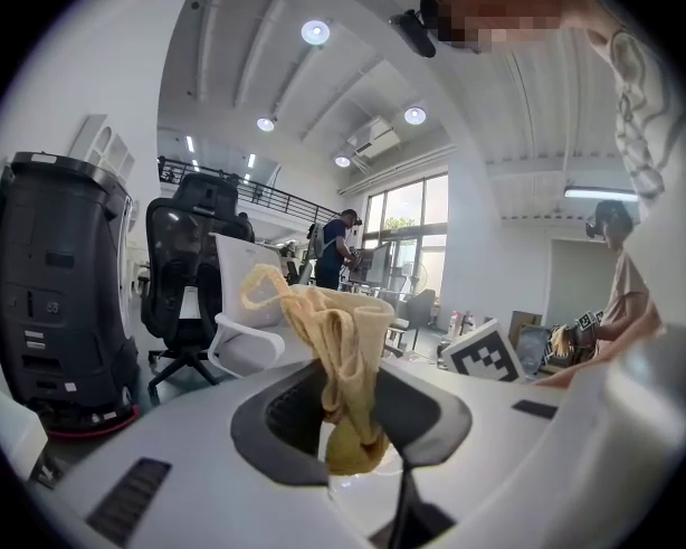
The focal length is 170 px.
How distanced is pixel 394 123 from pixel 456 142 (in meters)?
3.974

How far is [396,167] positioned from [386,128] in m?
1.209

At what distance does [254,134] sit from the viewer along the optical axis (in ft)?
14.592

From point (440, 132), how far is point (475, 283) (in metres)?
4.172

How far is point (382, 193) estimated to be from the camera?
19.495 ft

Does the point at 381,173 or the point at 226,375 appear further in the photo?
the point at 381,173

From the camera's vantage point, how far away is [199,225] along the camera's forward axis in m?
0.600

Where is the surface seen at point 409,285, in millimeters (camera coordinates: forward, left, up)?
(4501, -1843, -307)

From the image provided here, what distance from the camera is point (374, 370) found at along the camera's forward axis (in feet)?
0.265

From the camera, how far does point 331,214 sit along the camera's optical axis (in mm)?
6474

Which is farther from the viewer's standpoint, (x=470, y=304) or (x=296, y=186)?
(x=296, y=186)

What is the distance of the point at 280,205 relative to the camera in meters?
5.584

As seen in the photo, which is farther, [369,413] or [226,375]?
[226,375]

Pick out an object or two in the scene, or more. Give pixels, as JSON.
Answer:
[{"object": "cloth", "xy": [342, 360]}]

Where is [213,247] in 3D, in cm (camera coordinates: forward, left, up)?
(68.5, 61.1, 13.0)

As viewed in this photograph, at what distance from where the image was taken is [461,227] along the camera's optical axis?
352.2 centimetres

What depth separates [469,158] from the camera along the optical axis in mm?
1418

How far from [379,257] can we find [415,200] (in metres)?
4.294
